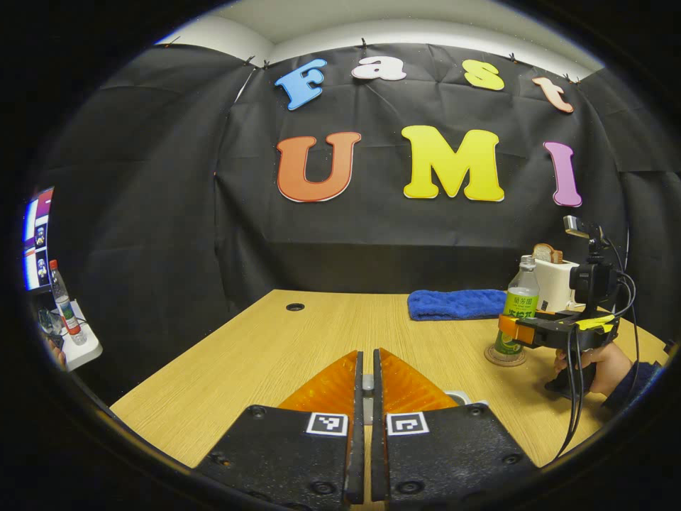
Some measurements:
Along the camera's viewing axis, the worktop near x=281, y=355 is 37.4 centimeters out.
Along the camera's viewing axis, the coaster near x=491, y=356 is 30.6 centimeters out.
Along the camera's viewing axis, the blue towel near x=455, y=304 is 52.4 centimeters out.
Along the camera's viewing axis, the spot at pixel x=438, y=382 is 27.6 centimeters out.
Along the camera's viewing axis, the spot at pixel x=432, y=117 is 60.3 centimeters out.
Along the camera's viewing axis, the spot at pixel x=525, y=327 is 21.3 centimeters out.
